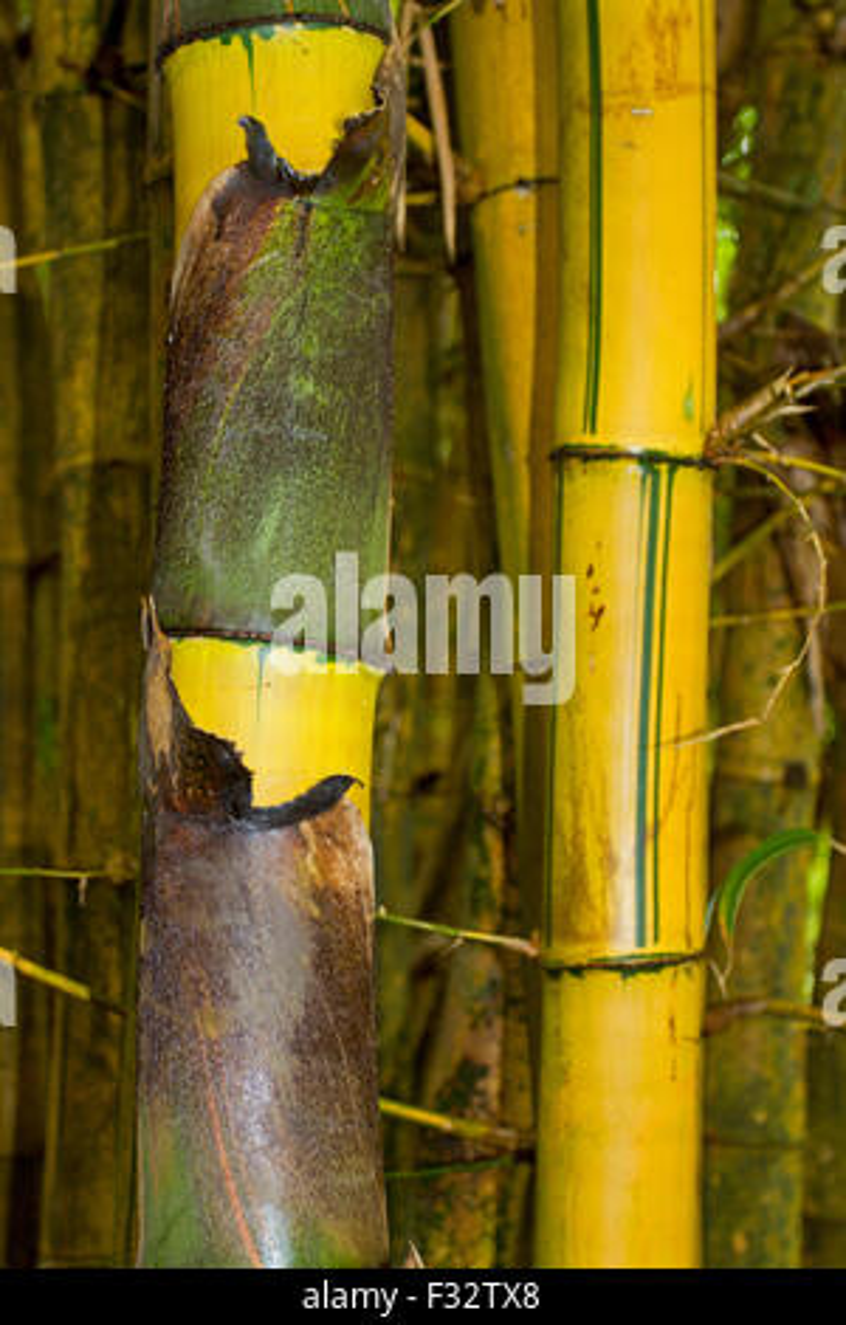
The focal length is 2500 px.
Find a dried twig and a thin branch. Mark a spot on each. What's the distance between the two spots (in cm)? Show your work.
Dried twig: pixel (441, 136), depth ≈ 123.8 cm
Thin branch: pixel (813, 615), depth ≈ 118.1 cm
Offset across the image ≈ 29.6 cm
Depth offset = 123.8 − 118.1 = 5.7 cm
Straight-line distance = √(offset across the image² + depth offset²) = √(29.6² + 5.7²) = 30.1 cm
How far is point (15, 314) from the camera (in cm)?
176.7
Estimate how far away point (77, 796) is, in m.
1.412
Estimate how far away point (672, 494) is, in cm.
116.2
